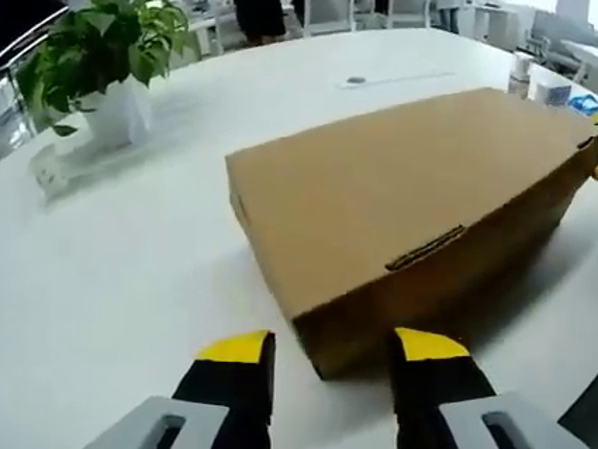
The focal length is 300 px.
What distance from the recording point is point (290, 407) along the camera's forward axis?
0.17 meters

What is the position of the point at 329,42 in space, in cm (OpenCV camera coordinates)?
(8.9, -60.0, 85.1)

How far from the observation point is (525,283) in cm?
19.4

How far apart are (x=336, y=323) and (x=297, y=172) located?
3.61 inches

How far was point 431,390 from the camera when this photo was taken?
0.221 ft

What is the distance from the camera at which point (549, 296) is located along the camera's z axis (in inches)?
7.03

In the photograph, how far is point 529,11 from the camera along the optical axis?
2.73m

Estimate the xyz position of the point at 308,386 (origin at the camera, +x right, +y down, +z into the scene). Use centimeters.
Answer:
(0.4, 11.0, 18.0)

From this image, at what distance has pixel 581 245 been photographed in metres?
0.20

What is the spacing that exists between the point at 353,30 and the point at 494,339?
2671 mm

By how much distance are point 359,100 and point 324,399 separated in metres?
0.45

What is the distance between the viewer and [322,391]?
0.577ft

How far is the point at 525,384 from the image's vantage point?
0.14m

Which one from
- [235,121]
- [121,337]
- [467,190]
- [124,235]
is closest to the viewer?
[467,190]

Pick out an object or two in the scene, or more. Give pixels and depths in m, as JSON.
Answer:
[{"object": "potted plant", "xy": [99, 58], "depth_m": 0.336}, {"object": "wide white tabletop", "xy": [85, 275], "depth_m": 0.276}, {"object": "closed brown box", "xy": [393, 197], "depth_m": 0.143}]

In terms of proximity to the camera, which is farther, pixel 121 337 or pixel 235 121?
pixel 235 121

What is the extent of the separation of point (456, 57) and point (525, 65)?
453mm

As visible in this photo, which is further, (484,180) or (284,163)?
(284,163)
